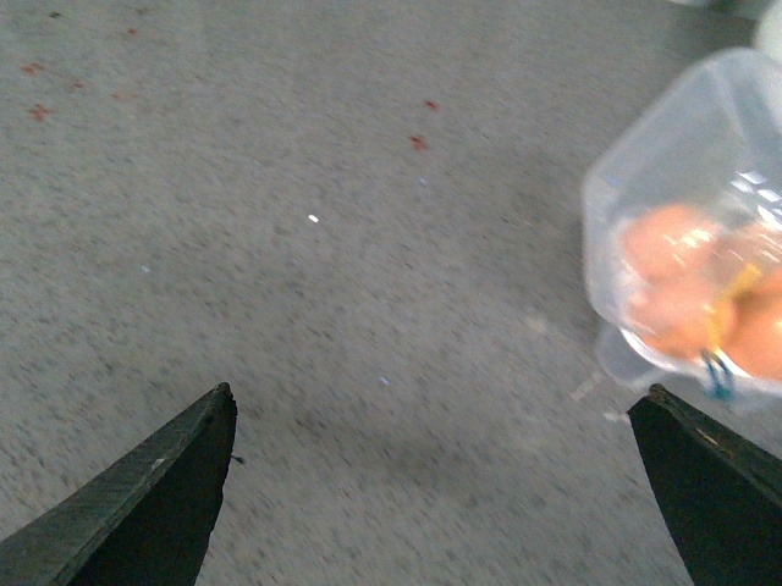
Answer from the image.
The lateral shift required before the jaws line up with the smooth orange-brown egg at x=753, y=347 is 0.160 m to the right.
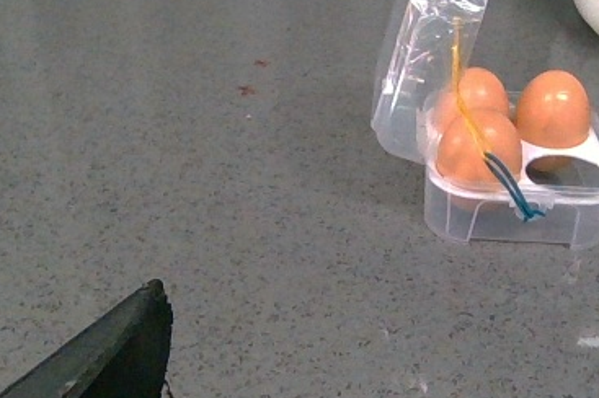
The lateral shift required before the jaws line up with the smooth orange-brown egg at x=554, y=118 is 0.086 m to the right.
